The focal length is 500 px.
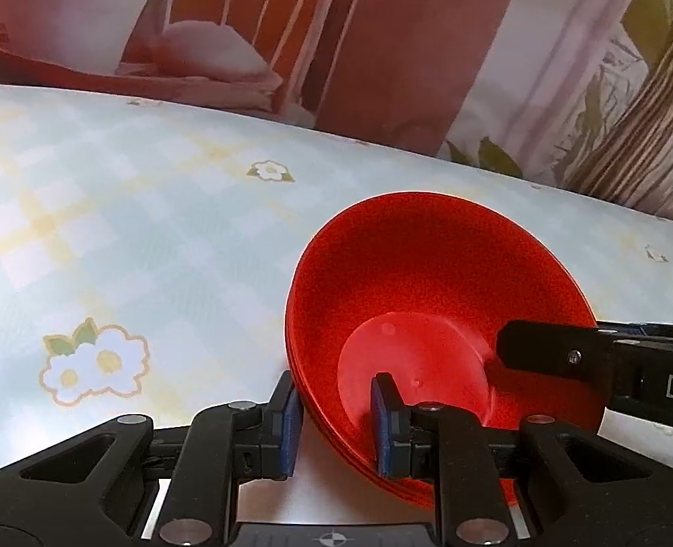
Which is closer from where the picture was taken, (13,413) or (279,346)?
(13,413)

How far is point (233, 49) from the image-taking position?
34.2cm

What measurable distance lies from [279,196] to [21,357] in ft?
0.502

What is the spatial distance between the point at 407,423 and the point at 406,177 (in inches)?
9.02

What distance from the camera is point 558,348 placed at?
0.173 m

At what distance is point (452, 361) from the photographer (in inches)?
7.92

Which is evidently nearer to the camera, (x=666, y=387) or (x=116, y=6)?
(x=666, y=387)

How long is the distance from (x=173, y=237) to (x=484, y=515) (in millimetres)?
198

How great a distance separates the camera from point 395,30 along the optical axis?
0.331 metres

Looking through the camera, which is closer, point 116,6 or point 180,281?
point 180,281

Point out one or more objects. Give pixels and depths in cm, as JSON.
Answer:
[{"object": "red bowl", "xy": [432, 307], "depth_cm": 21.0}, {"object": "floral checked cloth", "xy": [7, 247], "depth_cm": 19.7}]

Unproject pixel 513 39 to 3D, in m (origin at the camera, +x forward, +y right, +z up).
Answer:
(0.330, 0.131, 0.172)

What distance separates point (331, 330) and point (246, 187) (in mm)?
113

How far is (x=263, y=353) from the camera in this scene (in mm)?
203

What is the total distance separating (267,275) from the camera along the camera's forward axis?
230 mm

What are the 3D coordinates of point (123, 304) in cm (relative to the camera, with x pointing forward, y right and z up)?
(19.8, -8.8, -1.3)

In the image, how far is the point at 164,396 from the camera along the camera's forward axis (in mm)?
179

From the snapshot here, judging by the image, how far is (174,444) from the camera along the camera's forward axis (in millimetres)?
93
